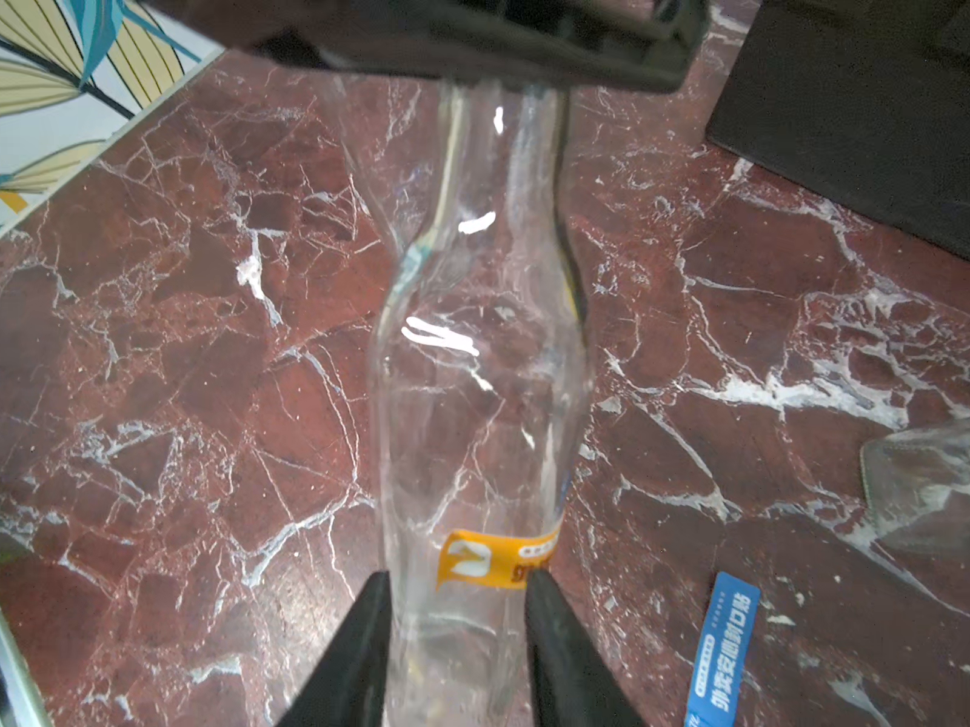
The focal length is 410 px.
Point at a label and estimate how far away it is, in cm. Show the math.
Position in the image: (730, 617)
Edges: (698, 648), (744, 657)
Apparent size = √((744 - 698)² + (657 - 648)²) = 47 px
True size ≈ 2.2 cm
Distance from the camera = focal length · true size / apparent size = 410 · 2.2 / 47 = 19.2 cm
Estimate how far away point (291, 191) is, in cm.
34.4
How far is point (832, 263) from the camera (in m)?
0.263
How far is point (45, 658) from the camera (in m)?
0.246
